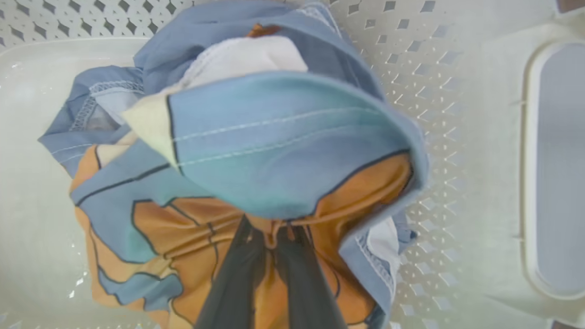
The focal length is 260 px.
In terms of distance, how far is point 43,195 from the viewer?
0.474ft

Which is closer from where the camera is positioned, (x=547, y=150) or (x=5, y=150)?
(x=5, y=150)

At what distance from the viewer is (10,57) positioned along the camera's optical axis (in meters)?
0.12

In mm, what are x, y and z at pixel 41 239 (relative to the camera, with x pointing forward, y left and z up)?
(144, 147, -45)

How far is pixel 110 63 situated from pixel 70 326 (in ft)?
0.52

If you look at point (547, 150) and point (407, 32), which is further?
point (547, 150)

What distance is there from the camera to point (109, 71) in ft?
0.48

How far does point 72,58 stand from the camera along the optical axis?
140mm

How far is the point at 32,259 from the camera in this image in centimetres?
14.2

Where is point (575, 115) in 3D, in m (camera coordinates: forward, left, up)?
(0.318, -0.340, 0.059)

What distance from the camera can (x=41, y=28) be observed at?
11.8 centimetres

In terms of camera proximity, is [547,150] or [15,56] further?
[547,150]

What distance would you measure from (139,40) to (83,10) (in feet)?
0.10

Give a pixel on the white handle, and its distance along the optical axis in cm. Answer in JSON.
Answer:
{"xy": [571, 161], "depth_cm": 32.4}

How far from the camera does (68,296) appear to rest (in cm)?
15.0

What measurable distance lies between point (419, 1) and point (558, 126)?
0.32m

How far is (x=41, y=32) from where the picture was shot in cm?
12.0

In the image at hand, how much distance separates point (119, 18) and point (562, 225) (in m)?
0.48
